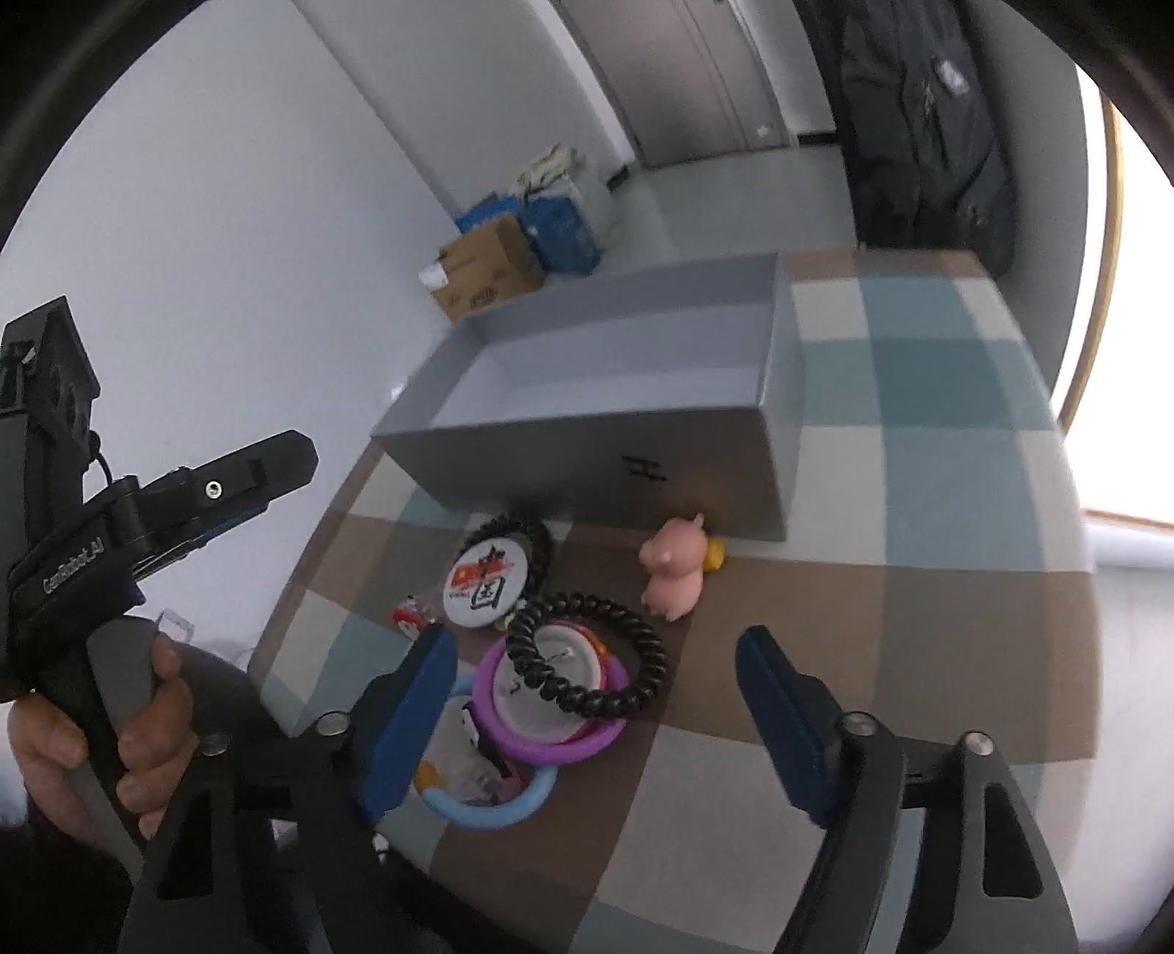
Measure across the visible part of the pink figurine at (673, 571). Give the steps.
Actual size: about 3.2 cm
Edge pixels: (641, 602), (708, 538)
Size in pixels = sqrt((708 - 641)^2 + (602 - 538)^2) = 93 px
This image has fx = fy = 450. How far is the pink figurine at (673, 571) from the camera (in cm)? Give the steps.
Distance from the camera = focal length * actual size / size in pixels = 450 * 3.2 / 93 = 15.5 cm
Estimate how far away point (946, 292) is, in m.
0.175
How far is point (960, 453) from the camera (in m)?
0.131
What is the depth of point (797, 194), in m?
1.209
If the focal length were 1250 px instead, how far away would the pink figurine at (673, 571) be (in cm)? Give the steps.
Distance from the camera = focal length * actual size / size in pixels = 1250 * 3.2 / 93 = 43.0 cm
